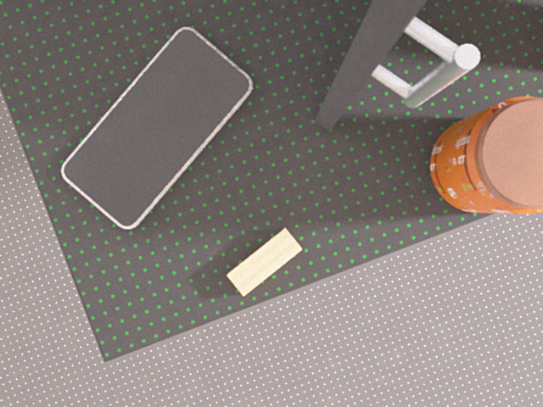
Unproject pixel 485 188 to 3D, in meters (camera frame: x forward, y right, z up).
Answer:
(0.542, 0.132, 0.009)

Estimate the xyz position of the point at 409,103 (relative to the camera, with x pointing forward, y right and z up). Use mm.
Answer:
(520, 81, 59)

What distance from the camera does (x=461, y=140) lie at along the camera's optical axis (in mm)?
571

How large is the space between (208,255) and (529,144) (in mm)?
264

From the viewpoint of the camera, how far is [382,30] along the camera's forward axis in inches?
12.16

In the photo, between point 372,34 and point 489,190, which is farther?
point 489,190

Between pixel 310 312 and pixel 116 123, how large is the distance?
0.957m

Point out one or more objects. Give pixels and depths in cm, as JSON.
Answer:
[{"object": "phone", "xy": [157, 128], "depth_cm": 67.0}]

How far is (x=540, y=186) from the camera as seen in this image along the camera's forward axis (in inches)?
20.67

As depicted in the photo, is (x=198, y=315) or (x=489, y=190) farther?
(x=198, y=315)

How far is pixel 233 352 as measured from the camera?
61.92 inches

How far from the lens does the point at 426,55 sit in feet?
2.224

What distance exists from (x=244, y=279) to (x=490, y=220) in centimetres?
100.4

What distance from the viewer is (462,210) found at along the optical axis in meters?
0.677

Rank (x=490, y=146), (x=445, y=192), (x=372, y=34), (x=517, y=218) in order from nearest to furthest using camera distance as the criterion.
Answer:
1. (x=372, y=34)
2. (x=490, y=146)
3. (x=445, y=192)
4. (x=517, y=218)

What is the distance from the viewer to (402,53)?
0.678 meters

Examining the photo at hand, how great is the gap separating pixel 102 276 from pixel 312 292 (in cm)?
92.5

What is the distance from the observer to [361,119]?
0.678 metres
